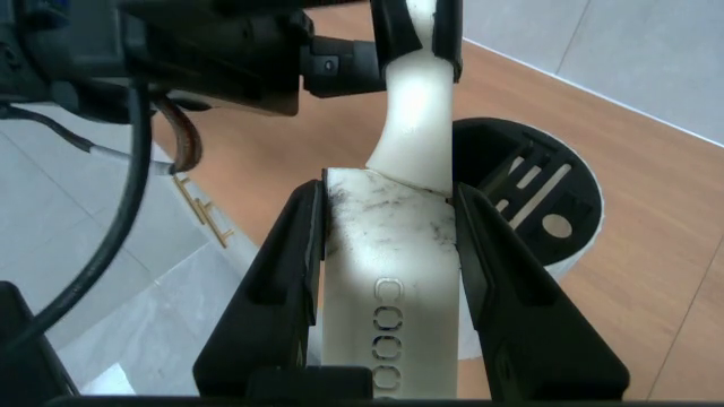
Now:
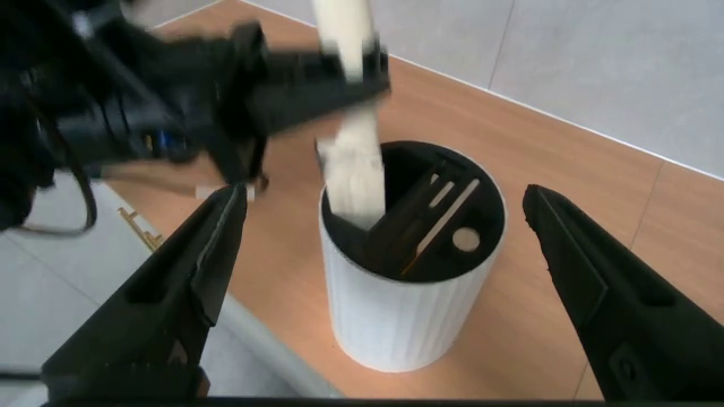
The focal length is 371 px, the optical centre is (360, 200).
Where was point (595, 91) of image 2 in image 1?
[683, 80]
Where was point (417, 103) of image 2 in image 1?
[478, 85]
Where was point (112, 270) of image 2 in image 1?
[157, 235]
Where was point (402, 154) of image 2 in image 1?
[482, 133]
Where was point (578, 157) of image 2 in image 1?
[655, 153]
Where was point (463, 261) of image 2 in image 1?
[556, 248]
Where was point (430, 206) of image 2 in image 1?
[518, 187]
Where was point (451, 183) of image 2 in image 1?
[538, 168]
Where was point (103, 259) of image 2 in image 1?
[150, 223]
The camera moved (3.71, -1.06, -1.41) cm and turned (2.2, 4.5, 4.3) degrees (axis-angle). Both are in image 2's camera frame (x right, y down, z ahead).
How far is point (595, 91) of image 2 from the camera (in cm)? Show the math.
In image 1: (683, 80)
Lens distortion: small
With the camera's turn undone = (683, 80) rotated by (-2.2, -4.5, -4.3) degrees = (623, 81)
Shift in x = 623 − 595 = 28 px
Pixels from centre = 623 − 360 = 263 px
Depth = (focal length × move right − pixels from centre × move ahead) ÷ shift = (371 × 3.71 − 263 × (-1.41)) ÷ 28 = (1376.41 − (-370.83)) ÷ 28 = 1747.24 ÷ 28 = 62.4 cm
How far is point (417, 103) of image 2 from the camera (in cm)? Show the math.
In image 1: (478, 85)
Lens distortion: small
With the camera's turn undone = (478, 85) rotated by (-2.2, -4.5, -4.3) degrees = (437, 95)
Shift in x = 437 − 417 = 20 px
Pixels from centre = 437 − 360 = 77 px
Depth = (focal length × move right − pixels from centre × move ahead) ÷ shift = (371 × 3.71 − 77 × (-1.41)) ÷ 20 = (1376.41 − (-108.57)) ÷ 20 = 1484.98 ÷ 20 = 74.2 cm
